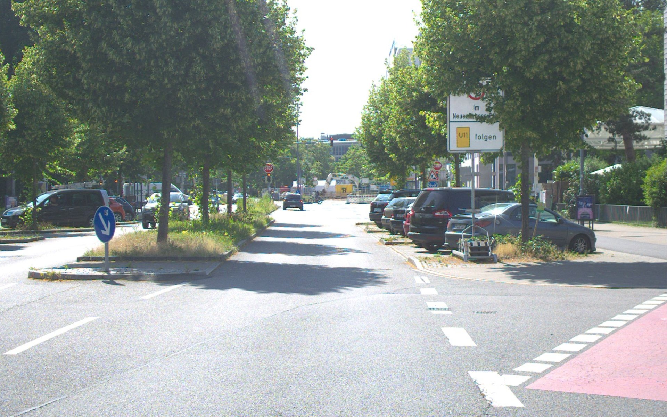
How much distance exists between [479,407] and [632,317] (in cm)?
616

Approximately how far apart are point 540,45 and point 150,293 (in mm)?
10970

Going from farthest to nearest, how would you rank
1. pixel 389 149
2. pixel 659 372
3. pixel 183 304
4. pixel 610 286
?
pixel 389 149 → pixel 610 286 → pixel 183 304 → pixel 659 372

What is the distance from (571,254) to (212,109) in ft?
27.2

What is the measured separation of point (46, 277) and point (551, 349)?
1083 centimetres

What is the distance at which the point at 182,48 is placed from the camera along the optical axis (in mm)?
24261

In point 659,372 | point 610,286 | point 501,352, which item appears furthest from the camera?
point 610,286

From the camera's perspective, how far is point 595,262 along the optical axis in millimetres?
24921

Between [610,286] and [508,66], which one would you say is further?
[508,66]

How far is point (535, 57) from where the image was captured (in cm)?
2462

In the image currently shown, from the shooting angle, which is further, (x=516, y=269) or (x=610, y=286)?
(x=516, y=269)

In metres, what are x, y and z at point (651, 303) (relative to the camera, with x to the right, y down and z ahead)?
(4.33, 1.33, 16.09)

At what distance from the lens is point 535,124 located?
25541mm

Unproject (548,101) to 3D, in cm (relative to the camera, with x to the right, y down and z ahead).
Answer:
(457, -216, 2511)

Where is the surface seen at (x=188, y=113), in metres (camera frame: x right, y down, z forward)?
(-3.00, -1.90, 25.10)

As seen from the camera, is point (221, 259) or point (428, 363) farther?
point (221, 259)

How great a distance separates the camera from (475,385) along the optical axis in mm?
9361

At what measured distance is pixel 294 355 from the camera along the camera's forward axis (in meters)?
10.8

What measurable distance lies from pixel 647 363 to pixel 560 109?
51.6 feet

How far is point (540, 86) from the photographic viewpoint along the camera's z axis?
82.1 feet

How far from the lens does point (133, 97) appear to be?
25003mm

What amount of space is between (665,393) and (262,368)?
129 inches

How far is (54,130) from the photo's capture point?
4673 centimetres
